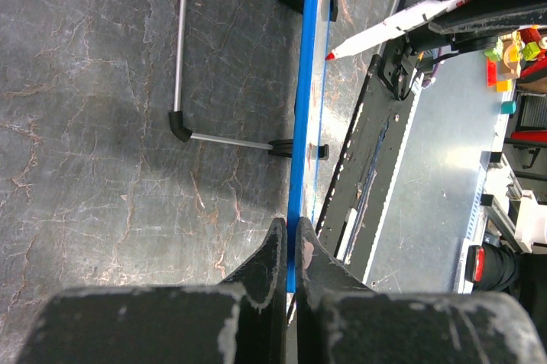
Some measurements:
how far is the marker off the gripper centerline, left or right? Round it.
right: 6cm
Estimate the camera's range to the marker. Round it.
15cm
